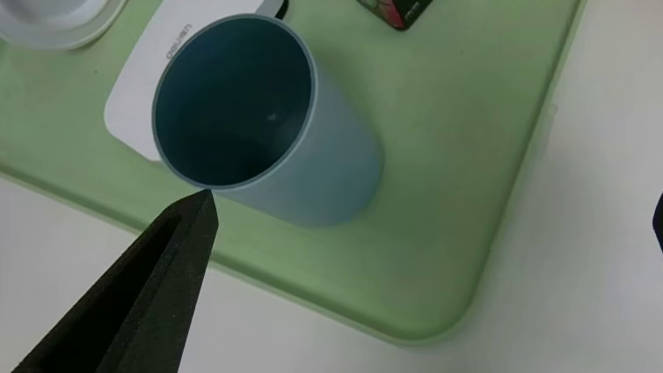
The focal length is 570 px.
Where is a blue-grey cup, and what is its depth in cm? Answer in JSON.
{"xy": [264, 137], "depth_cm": 29.0}
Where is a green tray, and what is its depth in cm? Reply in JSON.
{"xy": [448, 82], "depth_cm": 30.7}
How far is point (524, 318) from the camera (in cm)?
27.7
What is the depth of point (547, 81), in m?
0.293
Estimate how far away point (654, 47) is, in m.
0.282
